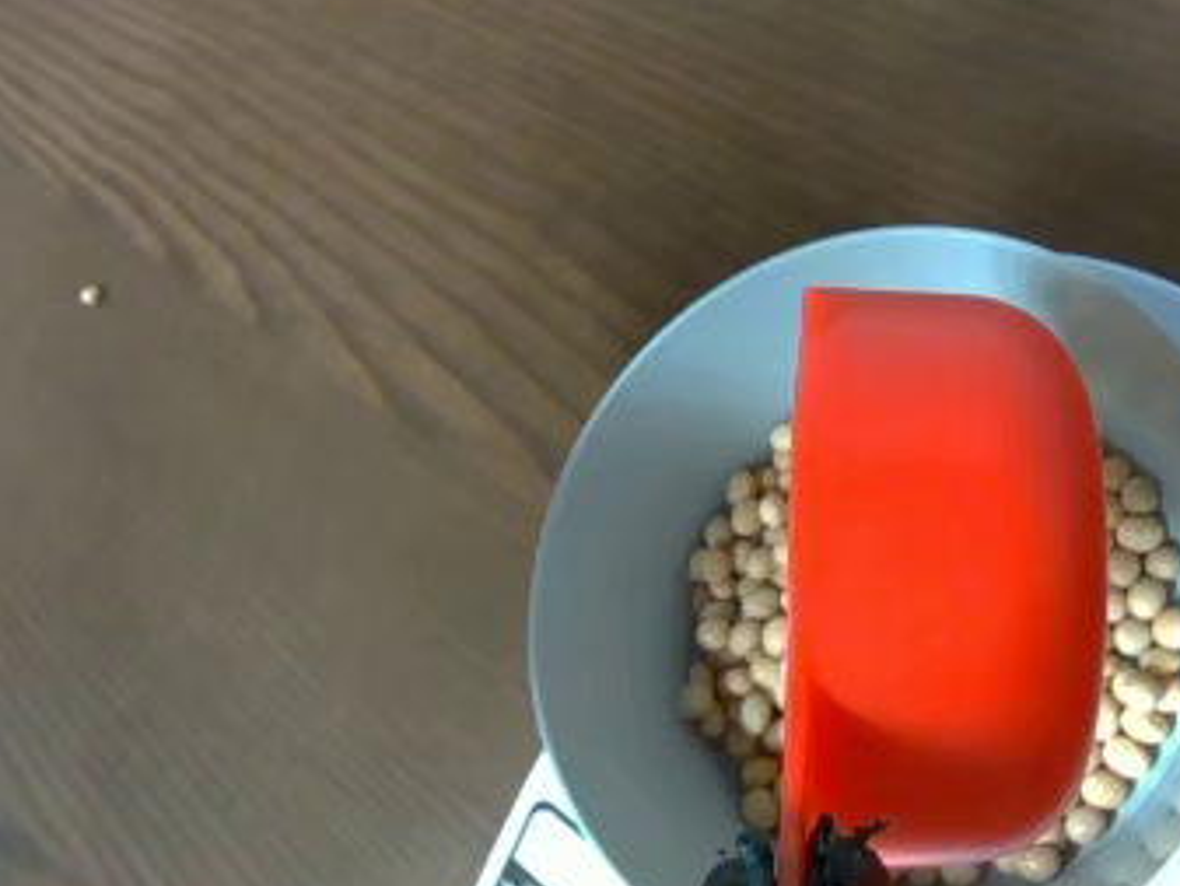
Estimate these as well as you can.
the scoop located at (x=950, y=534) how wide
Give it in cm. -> Roughly 3.4 centimeters.
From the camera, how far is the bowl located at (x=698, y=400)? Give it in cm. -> Roughly 21.0 centimeters.
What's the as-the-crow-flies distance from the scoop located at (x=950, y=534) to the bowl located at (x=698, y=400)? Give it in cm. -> Roughly 10.1 centimeters.
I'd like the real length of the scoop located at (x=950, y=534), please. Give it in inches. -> Roughly 2.5 inches.
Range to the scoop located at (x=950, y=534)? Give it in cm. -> Roughly 11.7 centimeters.
